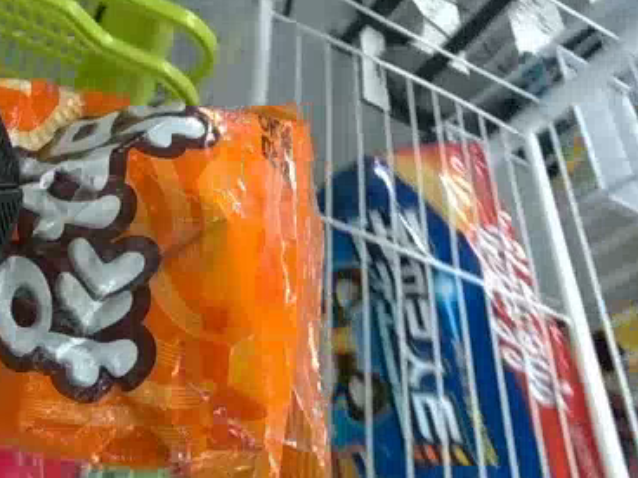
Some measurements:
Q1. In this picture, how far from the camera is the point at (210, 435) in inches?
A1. Estimated at 9 inches.

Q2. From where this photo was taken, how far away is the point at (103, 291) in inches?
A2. I'd estimate 9 inches.

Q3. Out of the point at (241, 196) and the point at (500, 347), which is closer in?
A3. The point at (241, 196) is nearer.

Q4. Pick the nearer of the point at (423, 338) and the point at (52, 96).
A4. Going with the point at (52, 96).

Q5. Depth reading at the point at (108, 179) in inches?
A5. I'd say 9 inches.

